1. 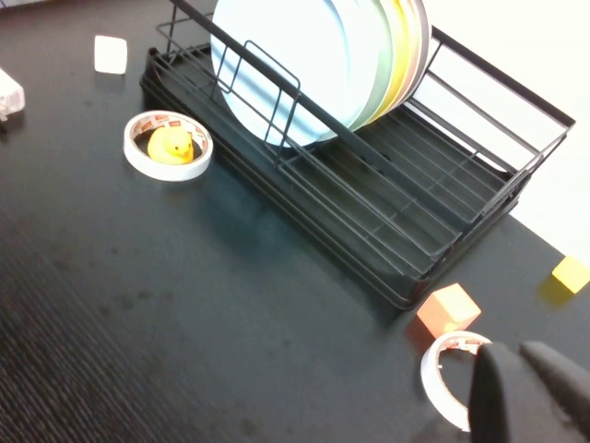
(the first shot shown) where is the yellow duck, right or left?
Left
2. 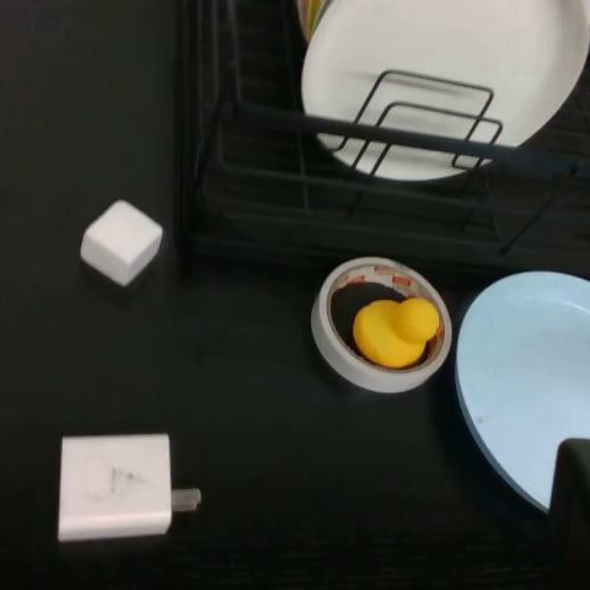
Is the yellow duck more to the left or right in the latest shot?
Right
